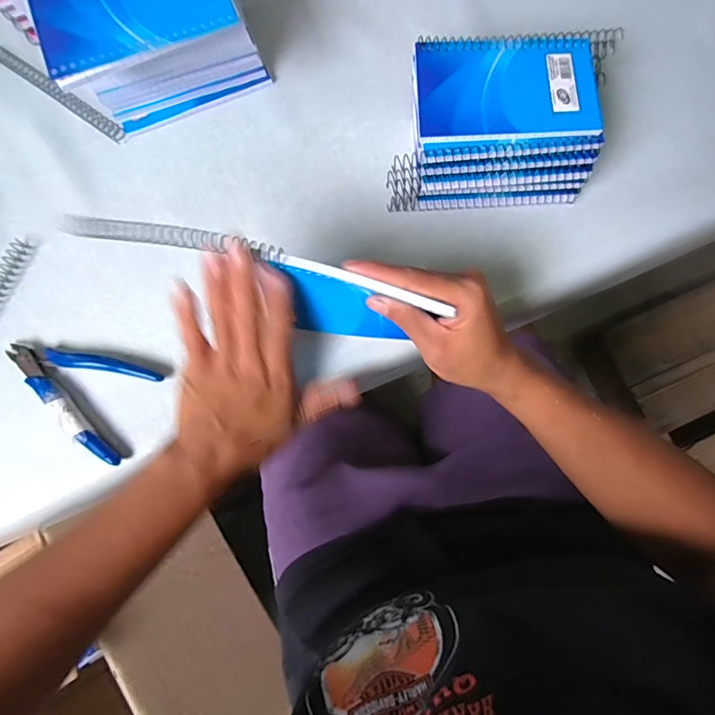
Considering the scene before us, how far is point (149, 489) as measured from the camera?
0.288m

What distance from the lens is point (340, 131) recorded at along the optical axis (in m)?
0.394

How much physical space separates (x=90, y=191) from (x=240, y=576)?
41.4 centimetres

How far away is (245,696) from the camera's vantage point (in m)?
0.474

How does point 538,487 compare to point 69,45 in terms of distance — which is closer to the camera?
point 69,45

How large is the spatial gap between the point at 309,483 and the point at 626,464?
0.918 feet

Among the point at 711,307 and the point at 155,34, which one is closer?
the point at 155,34

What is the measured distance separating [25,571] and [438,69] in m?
0.406

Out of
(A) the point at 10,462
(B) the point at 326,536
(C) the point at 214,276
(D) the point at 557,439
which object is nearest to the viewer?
(C) the point at 214,276

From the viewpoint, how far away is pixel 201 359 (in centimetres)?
31.3

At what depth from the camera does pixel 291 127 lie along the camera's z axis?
15.71 inches

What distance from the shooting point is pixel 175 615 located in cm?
48.7

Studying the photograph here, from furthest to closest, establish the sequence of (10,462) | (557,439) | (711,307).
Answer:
(711,307)
(10,462)
(557,439)

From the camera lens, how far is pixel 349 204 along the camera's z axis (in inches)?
14.96

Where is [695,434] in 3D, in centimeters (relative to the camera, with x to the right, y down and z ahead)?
(74.0, 16.7, 95.1)

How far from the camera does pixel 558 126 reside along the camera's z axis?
318mm

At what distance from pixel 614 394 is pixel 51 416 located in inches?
42.43

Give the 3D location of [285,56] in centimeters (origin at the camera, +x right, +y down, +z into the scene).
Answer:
(-6.2, -26.7, 41.1)

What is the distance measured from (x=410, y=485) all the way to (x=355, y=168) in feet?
0.936

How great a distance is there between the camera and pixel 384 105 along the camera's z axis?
1.287 feet

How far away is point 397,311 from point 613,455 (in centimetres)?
17.6

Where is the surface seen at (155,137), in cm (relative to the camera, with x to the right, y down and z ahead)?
(-16.9, -18.8, 40.6)
